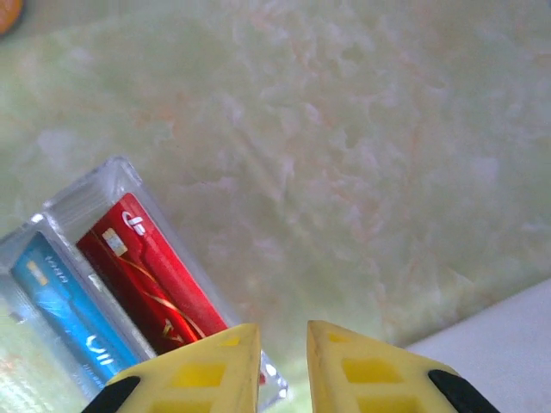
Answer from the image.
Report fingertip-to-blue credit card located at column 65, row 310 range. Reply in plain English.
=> Distance from the fingertips to the blue credit card located at column 65, row 310: 9.9 centimetres.
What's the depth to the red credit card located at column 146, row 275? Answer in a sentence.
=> The camera sees the red credit card located at column 146, row 275 at a depth of 12.8 centimetres.
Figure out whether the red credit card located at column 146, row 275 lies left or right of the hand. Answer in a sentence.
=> With the gripper as reference, the red credit card located at column 146, row 275 sits to the left.
